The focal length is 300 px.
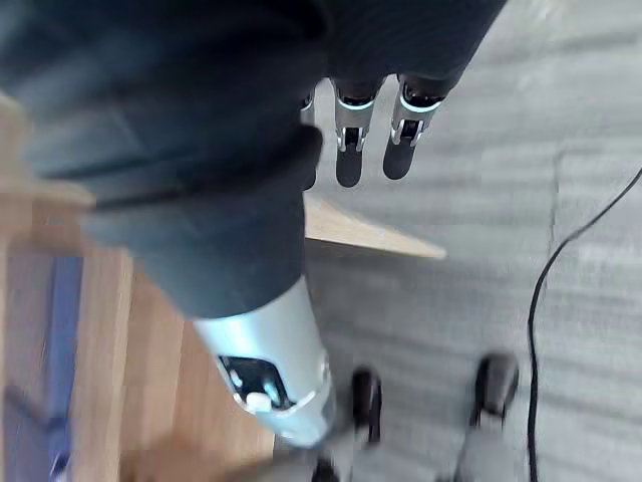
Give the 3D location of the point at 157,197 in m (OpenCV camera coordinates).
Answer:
(-0.025, -0.009, 0.049)

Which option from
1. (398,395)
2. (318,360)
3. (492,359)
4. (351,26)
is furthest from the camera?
(398,395)

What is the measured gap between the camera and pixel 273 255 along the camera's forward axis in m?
0.062

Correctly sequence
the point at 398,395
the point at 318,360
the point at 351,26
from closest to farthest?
the point at 351,26
the point at 318,360
the point at 398,395

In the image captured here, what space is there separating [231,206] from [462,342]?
702mm

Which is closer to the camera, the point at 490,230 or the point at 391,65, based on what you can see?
the point at 391,65

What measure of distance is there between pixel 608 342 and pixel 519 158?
38.2 cm

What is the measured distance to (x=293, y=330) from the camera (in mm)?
75

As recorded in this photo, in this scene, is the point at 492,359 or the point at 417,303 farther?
the point at 417,303

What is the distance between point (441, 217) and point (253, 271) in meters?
0.703

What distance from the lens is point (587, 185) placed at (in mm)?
573

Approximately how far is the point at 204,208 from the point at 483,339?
2.313 ft

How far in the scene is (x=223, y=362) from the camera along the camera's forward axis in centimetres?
7.5

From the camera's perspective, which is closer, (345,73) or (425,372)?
(345,73)

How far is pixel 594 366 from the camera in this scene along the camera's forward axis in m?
0.538

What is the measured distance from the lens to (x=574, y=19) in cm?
60.9

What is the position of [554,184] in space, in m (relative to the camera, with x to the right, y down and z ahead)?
(0.478, -0.137, 0.597)

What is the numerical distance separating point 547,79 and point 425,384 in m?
0.689

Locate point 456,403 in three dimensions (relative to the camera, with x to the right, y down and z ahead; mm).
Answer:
(301, 310, 631)

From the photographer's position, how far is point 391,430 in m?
0.684

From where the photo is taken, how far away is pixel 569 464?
1.768 feet

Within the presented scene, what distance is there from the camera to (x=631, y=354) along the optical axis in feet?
1.687

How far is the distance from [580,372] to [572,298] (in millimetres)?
132
